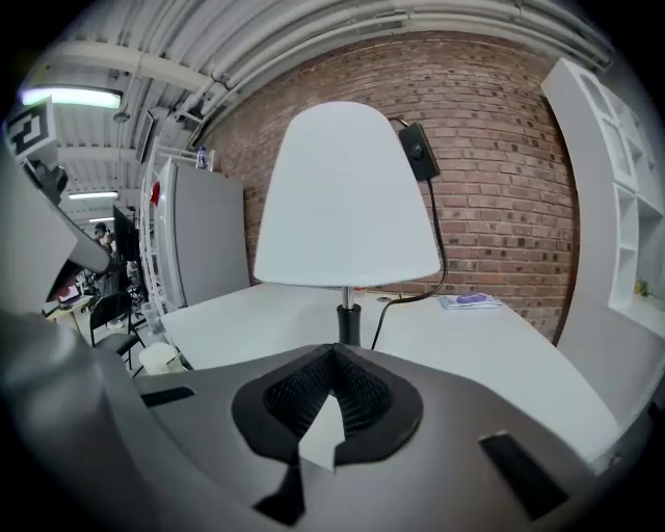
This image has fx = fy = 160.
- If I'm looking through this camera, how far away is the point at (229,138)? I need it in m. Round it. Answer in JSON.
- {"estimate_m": 1.10}
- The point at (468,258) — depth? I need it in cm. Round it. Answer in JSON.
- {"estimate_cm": 57}
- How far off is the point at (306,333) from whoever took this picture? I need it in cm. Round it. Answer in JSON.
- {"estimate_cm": 39}
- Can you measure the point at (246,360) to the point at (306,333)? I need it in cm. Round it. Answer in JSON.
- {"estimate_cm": 16}
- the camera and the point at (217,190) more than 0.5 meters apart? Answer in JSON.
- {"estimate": true}
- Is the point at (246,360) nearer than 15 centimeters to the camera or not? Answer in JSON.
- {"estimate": false}
